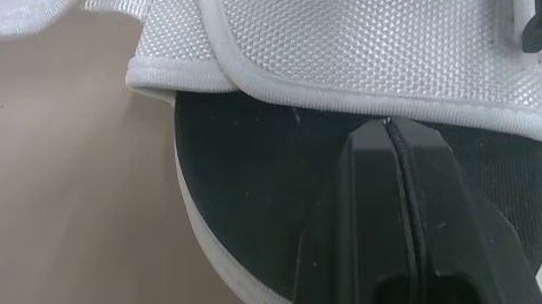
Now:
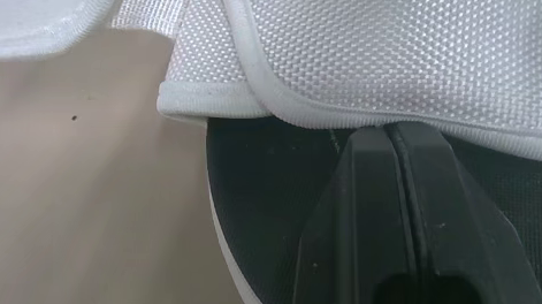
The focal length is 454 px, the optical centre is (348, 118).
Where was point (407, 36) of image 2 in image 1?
[359, 22]
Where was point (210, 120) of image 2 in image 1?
[178, 94]
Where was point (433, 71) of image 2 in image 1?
[381, 52]
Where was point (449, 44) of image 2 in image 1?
[395, 29]
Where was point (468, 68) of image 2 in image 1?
[412, 49]
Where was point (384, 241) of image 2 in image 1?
on the gripper
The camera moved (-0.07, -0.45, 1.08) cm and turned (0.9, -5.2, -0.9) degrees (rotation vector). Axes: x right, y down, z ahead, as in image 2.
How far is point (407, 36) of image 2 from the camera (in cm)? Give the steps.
In image 1: (359, 22)
Lens distortion: small
Corrected for the turn = (359, 22) rotated by (-0.9, 5.2, 0.9) degrees = (402, 29)
Shift in y = 29 − 36 = -7 px, too small to triangulate
Depth by eye ≈ 9.4 cm
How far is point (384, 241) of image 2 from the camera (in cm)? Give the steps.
In image 1: it moves with the camera, so can't triangulate
Depth by eye ≈ 5.7 cm
